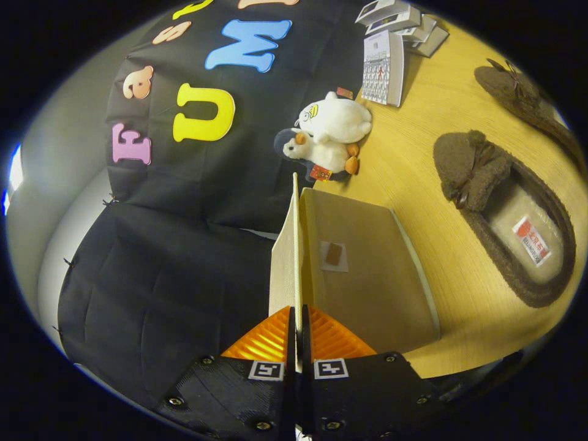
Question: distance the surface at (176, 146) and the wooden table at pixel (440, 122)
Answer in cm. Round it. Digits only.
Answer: 101

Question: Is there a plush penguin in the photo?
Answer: Yes, there is.

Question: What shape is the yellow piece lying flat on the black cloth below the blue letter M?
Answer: It is shaped like the letter U.

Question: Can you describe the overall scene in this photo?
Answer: A fisheye view shows a gripper with orange fingers over a light wooden table, next to a black cloth with colorful letters on it. Plush toys, fuzzy brown footwear and small desk calendars are spread around. A beige panel-like object stands between the gripper's fingers.

